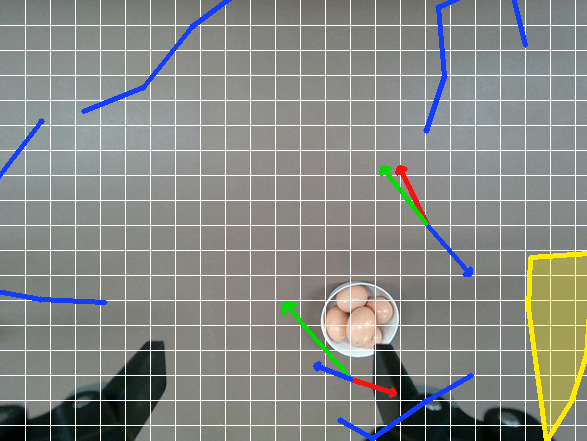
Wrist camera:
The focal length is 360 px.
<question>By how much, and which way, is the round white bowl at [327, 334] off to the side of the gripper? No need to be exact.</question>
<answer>63mm right to line up with the round white bowl at [327, 334].</answer>
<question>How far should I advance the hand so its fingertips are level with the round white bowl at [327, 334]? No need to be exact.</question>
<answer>Around 362mm to go.</answer>
